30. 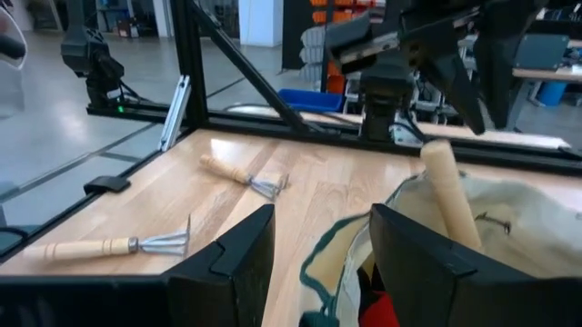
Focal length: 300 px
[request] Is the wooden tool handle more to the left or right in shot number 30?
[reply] left
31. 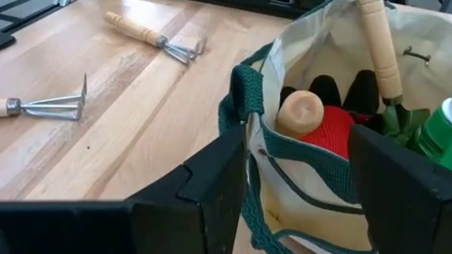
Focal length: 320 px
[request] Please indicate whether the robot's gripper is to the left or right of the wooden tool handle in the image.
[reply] right
